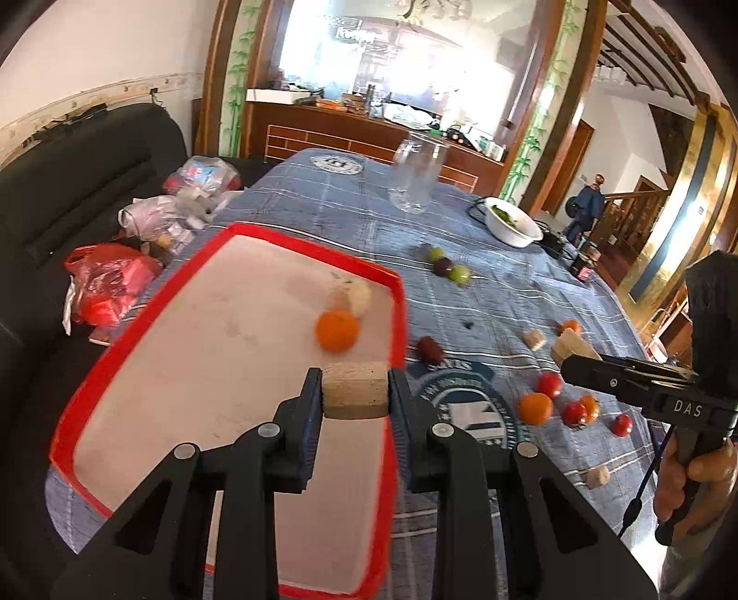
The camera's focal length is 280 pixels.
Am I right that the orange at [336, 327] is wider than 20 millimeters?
yes

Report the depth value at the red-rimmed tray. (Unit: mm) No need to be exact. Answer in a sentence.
I'd estimate 208 millimeters.

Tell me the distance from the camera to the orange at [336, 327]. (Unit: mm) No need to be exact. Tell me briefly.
Estimated at 225 millimeters.

